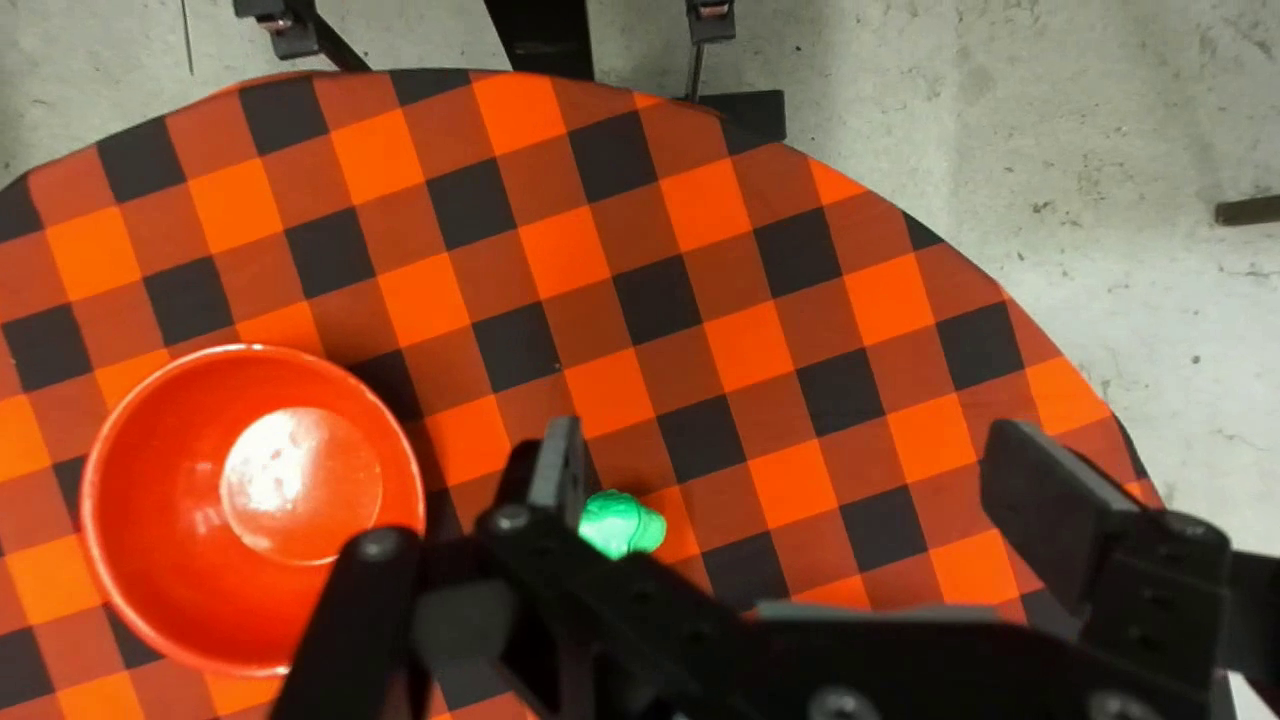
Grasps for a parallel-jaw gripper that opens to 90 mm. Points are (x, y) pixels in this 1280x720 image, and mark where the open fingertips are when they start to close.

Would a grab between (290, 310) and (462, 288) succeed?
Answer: No

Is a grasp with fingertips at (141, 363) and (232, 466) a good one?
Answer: Yes

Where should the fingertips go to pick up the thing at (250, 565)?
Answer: [[115, 374], [234, 490]]

